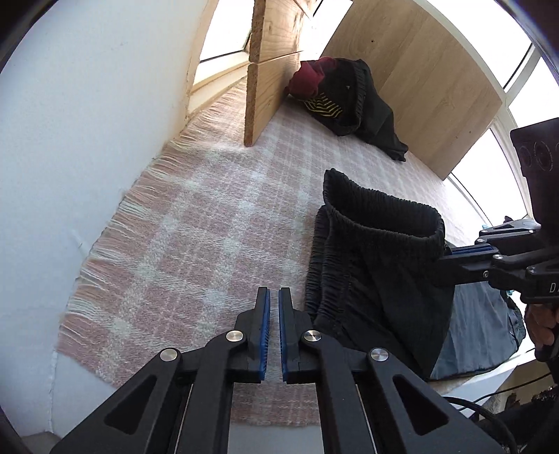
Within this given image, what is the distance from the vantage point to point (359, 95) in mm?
253

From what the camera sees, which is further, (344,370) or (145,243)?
(145,243)

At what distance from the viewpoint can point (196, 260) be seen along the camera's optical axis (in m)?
0.126

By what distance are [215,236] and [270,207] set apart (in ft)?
0.175

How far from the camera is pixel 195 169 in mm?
162

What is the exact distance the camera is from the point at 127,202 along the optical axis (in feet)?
0.404

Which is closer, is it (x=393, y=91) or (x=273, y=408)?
(x=273, y=408)

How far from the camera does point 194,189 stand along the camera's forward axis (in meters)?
0.151

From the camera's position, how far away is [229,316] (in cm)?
11.7

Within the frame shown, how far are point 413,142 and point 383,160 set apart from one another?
0.280m

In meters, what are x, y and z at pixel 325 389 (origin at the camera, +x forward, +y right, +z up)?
(0.051, 0.015, -0.045)

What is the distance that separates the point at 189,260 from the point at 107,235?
6.0 centimetres

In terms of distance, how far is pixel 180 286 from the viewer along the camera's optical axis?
0.114 meters

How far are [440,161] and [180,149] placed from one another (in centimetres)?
71.0

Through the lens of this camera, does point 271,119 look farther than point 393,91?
No

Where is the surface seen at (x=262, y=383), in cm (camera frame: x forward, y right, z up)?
(10.2, -0.8, -8.5)

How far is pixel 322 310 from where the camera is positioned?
5.22 inches
